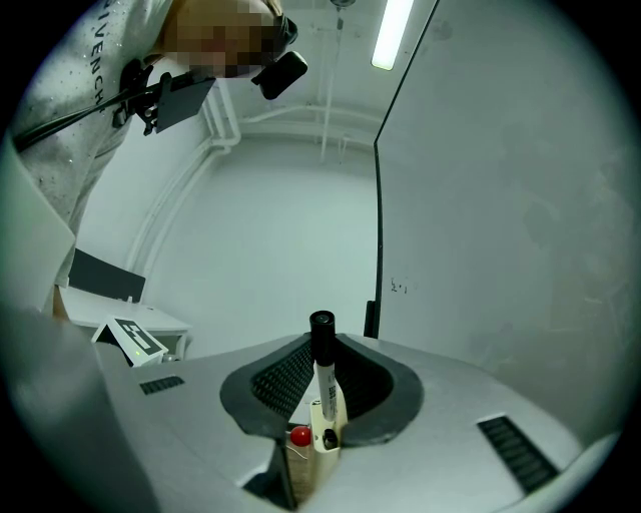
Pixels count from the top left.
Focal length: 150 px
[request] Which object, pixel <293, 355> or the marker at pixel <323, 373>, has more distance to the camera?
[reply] The marker at pixel <323, 373>.
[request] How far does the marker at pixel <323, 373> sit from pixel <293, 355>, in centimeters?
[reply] 4.4cm.
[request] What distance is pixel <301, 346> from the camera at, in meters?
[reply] 0.093m.
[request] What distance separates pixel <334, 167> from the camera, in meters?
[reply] 1.768m.
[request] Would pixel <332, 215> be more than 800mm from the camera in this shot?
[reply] Yes.
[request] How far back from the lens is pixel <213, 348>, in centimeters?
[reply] 105.7cm.
